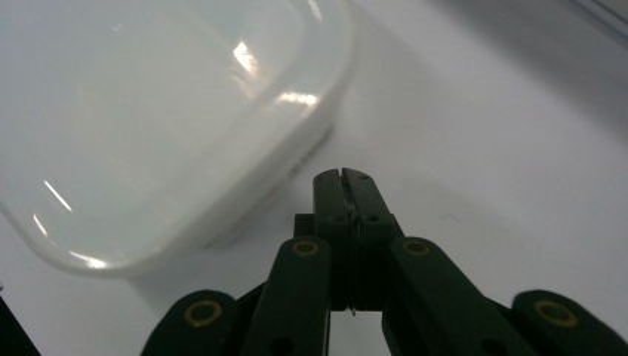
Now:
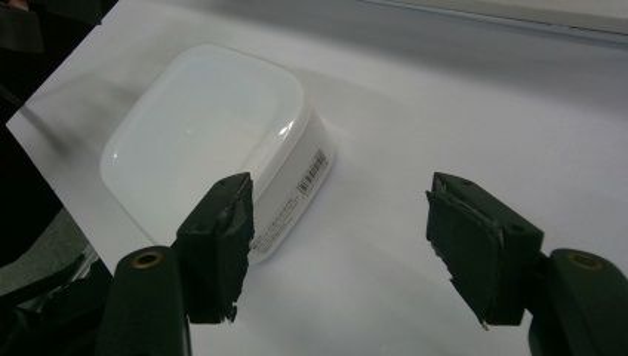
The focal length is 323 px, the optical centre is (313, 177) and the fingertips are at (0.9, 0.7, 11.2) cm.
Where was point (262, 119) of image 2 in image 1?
[268, 62]
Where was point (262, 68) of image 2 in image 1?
out of view
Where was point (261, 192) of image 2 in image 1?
[252, 184]
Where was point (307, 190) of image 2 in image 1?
[296, 173]
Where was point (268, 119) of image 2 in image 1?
[281, 67]
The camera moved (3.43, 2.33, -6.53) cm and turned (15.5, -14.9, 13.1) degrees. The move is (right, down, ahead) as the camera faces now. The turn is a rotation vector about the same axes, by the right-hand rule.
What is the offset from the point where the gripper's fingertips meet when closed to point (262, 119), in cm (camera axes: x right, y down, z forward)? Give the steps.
In image 1: (268, 62)
Lens distortion: small
With the camera's turn undone = (268, 62) rotated by (-15.5, 14.9, -13.1) degrees = (339, 157)
Parallax in x = 339 − 262 = 77 px
Pixels from centre = 339 − 313 = 26 px
Depth = (focal length × move right − pixels from centre × move ahead) / parallax = (323 × 3.43 − 26 × (-6.53)) / 77 = (1107.89 − (-169.78)) / 77 = 1277.67 / 77 = 16.6 cm
Right of the camera = (x − centre x) × depth / focal length = (262 − 313) × 16.6 / 323 = -2.6 cm
Down from the camera = (y − centre y) × depth / focal length = (119 − 177) × 16.6 / 323 = -3.0 cm
Offset = (right, down, depth) − fingertips = (-2.6, -3.0, 16.6) − (0.9, 0.7, 11.2) = (-3.5, -3.7, 5.4) cm
Is that point where the fingertips would close? no
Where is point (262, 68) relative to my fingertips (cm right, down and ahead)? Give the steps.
In image 1: out of view, so can't triangulate
Estimated depth ≈ 17.7 cm
Right of the camera = (x − centre x) × depth / focal length = (262 − 313) × 17.7 / 323 = -2.8 cm
Down from the camera = (y − centre y) × depth / focal length = (68 − 177) × 17.7 / 323 = -6.0 cm
Offset = (right, down, depth) − fingertips = (-2.8, -6.0, 17.7) − (0.9, 0.7, 11.2) = (-3.7, -6.7, 6.5) cm
Is that point where the fingertips would close? no
